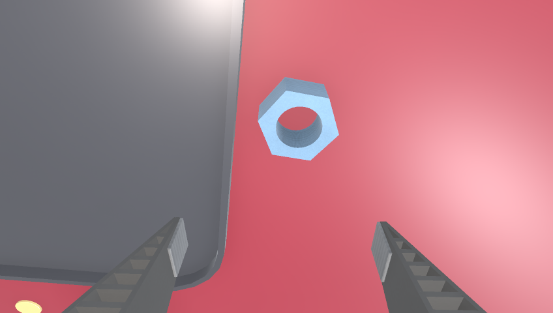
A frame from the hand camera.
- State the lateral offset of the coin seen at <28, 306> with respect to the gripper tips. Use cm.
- left 23cm
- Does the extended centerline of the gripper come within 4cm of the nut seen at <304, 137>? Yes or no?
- yes
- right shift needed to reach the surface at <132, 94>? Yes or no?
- no
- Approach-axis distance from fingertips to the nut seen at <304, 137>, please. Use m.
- roughly 0.06m
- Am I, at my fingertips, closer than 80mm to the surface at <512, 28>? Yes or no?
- no
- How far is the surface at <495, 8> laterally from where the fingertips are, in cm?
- right 11cm
